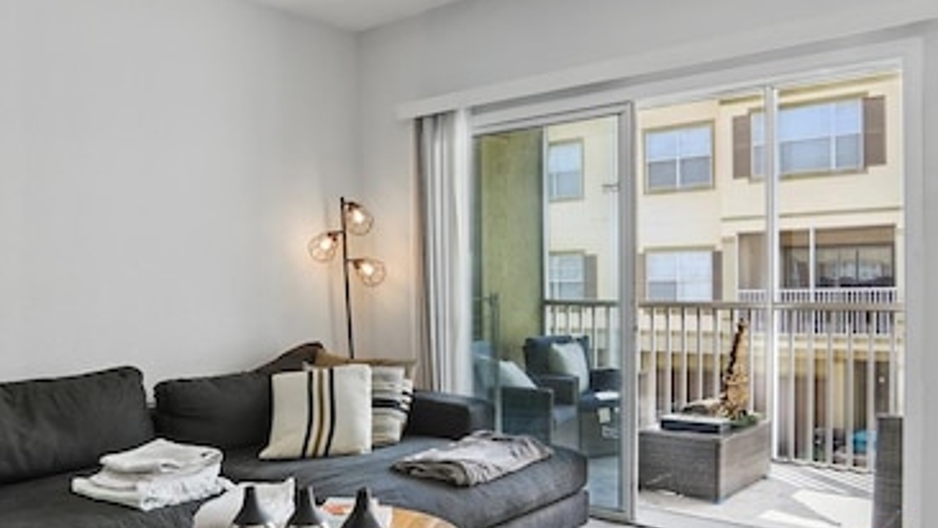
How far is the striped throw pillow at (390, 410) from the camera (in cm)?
402.3
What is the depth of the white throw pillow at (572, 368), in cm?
427.7
